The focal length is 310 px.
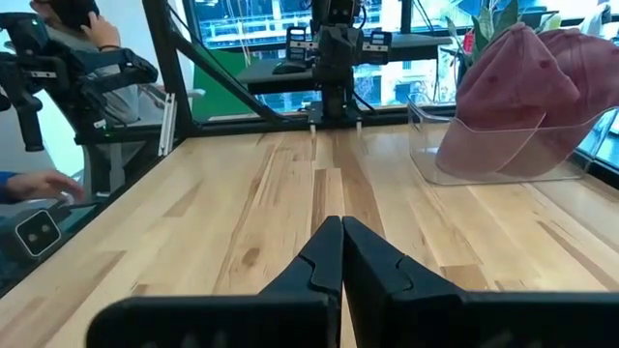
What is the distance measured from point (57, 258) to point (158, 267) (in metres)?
0.138

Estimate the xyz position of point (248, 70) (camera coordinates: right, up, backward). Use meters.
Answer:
(-0.274, 0.432, -1.290)

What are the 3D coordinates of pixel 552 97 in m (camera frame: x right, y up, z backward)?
(0.288, 0.095, -0.378)

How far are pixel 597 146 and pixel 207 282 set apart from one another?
544mm

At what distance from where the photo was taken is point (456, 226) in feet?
1.209

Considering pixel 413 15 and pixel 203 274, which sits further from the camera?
pixel 413 15

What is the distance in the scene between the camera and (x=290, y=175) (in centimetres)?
53.1

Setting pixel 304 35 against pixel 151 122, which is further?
pixel 151 122

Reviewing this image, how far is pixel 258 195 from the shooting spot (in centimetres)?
47.7

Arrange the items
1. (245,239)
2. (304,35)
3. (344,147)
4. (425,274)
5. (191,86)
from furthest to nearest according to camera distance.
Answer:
(191,86) > (344,147) > (304,35) > (245,239) > (425,274)

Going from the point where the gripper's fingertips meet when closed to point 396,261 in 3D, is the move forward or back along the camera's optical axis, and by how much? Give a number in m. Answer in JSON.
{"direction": "back", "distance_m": 0.037}

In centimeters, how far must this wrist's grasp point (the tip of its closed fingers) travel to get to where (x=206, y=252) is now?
29.7

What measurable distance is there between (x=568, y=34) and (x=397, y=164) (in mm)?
285

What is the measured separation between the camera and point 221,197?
480 millimetres

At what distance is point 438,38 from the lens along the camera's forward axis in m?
1.105

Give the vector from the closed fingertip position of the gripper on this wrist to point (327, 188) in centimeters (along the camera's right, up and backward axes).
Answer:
(0.9, -0.2, -36.9)

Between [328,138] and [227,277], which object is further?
[328,138]

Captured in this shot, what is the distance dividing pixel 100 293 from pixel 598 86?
0.608 metres

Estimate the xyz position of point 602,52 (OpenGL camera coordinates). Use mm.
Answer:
(344, 147, -374)

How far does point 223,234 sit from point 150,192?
0.203 meters

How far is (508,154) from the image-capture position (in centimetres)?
43.3

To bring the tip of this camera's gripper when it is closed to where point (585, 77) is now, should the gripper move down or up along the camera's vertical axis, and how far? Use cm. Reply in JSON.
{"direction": "up", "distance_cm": 13.7}

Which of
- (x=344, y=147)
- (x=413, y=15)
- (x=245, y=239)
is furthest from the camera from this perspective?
(x=413, y=15)

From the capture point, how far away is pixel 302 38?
526 mm

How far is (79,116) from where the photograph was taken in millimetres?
745

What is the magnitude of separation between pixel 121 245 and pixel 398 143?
49.4 cm

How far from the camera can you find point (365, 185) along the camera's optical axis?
0.482 meters
